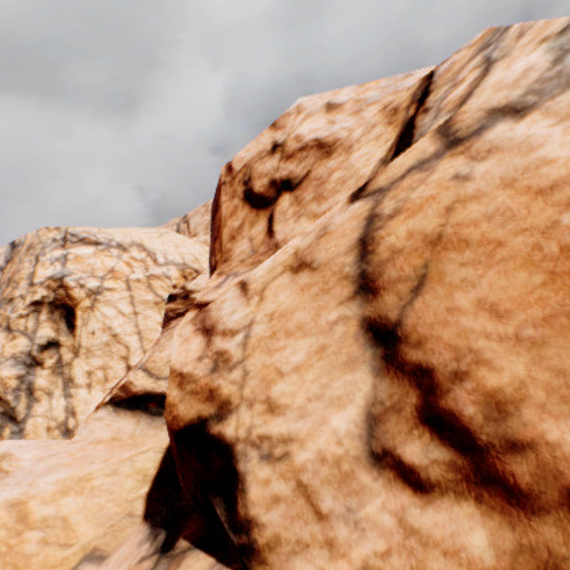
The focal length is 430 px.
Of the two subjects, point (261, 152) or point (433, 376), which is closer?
point (433, 376)

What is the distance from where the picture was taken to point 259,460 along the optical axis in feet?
10.9

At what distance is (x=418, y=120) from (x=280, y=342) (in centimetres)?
305

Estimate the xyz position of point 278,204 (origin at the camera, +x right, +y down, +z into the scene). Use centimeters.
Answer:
(-10, -117, 665)

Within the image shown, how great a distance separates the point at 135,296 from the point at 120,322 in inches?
51.4

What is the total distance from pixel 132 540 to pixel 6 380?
15.3m

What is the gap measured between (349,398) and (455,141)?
2.32m

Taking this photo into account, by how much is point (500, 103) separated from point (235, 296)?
2898 mm

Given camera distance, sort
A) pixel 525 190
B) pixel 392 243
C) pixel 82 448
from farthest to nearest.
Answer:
pixel 82 448
pixel 392 243
pixel 525 190

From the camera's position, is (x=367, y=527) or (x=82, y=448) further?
(x=82, y=448)

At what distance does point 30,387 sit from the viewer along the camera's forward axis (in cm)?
1675

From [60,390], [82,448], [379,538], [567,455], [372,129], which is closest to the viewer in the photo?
[567,455]

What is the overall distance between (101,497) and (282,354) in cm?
447

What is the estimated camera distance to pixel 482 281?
9.86ft

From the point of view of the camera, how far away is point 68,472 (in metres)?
6.52

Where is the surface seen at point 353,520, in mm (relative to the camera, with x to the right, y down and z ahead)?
(463, 1598, 2797)

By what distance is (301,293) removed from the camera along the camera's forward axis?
12.8ft

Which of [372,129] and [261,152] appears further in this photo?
[261,152]

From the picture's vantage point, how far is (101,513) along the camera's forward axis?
589cm

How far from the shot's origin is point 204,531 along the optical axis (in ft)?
12.6

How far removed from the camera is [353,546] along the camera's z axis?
273 cm

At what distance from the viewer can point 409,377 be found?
120 inches

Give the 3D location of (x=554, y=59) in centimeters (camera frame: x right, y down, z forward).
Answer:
(209, -173, 370)
